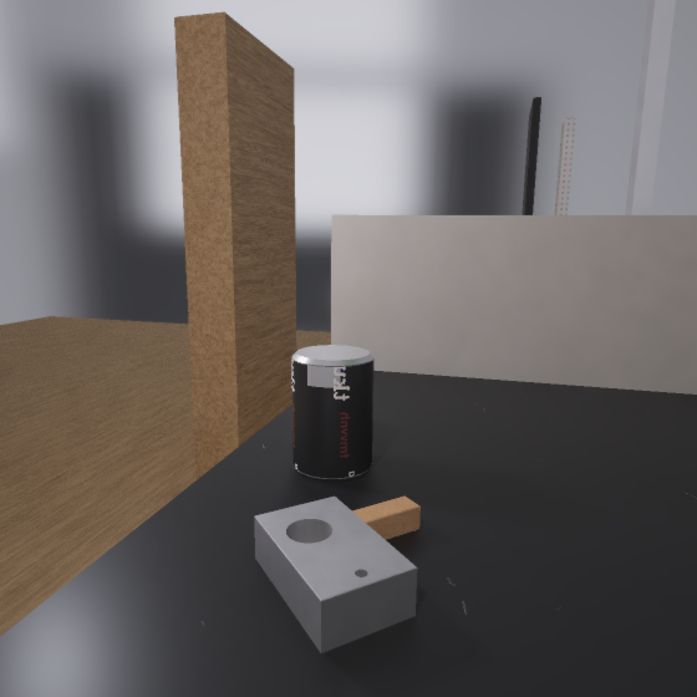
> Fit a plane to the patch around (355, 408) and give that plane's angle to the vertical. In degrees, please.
0 degrees.
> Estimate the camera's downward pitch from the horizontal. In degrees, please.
12 degrees.
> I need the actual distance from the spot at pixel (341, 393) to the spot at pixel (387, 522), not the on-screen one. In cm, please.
12 cm.
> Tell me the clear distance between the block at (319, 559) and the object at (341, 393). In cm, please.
9 cm.
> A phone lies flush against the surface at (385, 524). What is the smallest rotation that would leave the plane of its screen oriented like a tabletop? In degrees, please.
89 degrees.
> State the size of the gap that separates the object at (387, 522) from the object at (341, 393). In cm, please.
8 cm.
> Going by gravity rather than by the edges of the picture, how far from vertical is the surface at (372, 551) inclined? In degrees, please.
90 degrees.
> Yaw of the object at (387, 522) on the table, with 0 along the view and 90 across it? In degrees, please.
59 degrees.
